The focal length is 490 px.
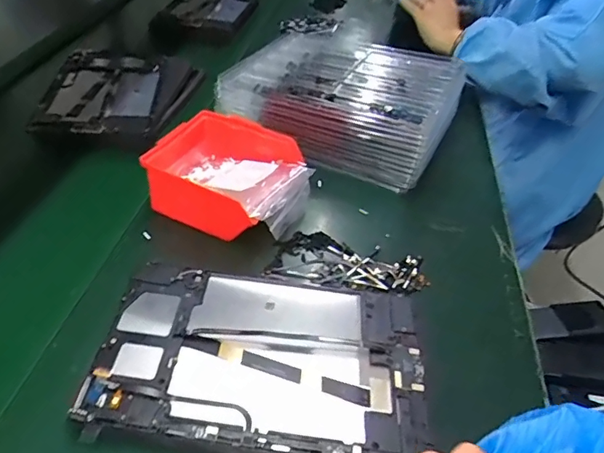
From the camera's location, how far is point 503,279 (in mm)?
498

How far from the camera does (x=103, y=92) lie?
0.642 metres

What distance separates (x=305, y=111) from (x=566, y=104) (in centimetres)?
40.5

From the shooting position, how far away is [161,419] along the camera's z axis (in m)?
0.325

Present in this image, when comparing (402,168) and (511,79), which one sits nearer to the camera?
(402,168)

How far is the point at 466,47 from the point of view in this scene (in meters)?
0.738

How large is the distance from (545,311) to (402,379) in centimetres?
48.0

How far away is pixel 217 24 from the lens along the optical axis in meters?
0.833

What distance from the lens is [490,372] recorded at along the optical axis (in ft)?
1.367

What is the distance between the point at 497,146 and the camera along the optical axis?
88.2cm

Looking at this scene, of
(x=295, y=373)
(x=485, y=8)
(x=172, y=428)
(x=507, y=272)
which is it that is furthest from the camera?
(x=485, y=8)

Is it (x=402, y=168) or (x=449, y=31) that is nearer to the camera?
(x=402, y=168)

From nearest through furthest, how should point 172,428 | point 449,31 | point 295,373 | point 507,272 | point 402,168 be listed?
point 172,428
point 295,373
point 507,272
point 402,168
point 449,31

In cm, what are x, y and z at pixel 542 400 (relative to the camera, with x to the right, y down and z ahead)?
(18.8, 13.7, 40.3)

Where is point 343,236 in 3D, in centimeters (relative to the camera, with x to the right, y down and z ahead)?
(4.3, 1.0, 51.3)

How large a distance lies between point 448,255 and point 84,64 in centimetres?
57.6

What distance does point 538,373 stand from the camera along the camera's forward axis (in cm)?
42.0

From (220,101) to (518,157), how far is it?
546mm

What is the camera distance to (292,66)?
0.664 m

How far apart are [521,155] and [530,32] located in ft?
0.882

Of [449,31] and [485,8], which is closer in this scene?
[449,31]

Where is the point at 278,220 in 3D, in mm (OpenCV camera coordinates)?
(-23, -6, 477)

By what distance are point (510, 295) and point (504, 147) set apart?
0.463 metres
